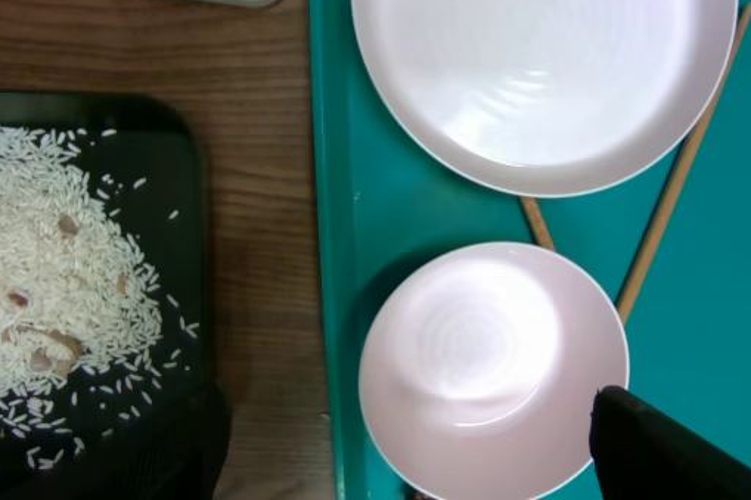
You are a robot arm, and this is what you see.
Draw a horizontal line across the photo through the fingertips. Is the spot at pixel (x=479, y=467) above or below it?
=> In the photo, the spot at pixel (x=479, y=467) is below the fingertips.
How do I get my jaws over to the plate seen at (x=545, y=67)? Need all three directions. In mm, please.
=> You'd move 67 millimeters right, 42 millimeters up and 184 millimeters forward.
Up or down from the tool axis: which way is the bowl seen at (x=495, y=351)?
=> In the gripper frame, pointing straight at the bowl seen at (x=495, y=351) requires the gripper to move down.
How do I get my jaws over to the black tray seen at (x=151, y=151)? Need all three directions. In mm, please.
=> You'd move 124 millimeters left, 8 millimeters up and 150 millimeters forward.
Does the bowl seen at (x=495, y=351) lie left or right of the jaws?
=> Right for the bowl seen at (x=495, y=351).
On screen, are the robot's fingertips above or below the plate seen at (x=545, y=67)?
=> The robot's fingertips appear below the plate seen at (x=545, y=67) in the picture.
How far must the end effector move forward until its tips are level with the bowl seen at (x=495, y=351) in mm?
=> Roughly 126 millimeters ahead of the tips.
